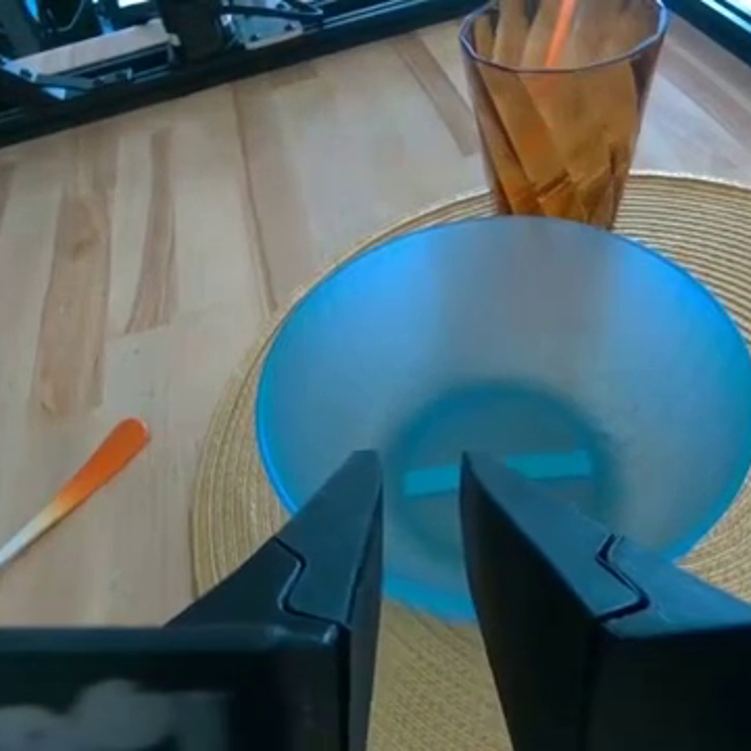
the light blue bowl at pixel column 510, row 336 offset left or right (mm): right 53
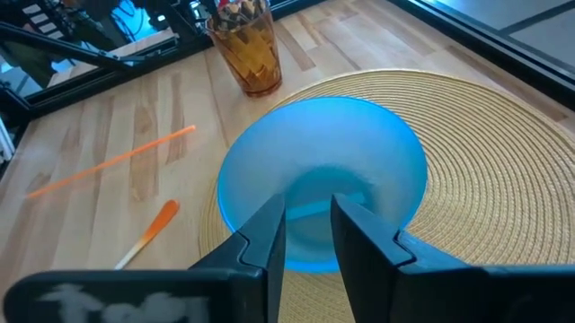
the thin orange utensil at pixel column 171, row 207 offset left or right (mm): left 148
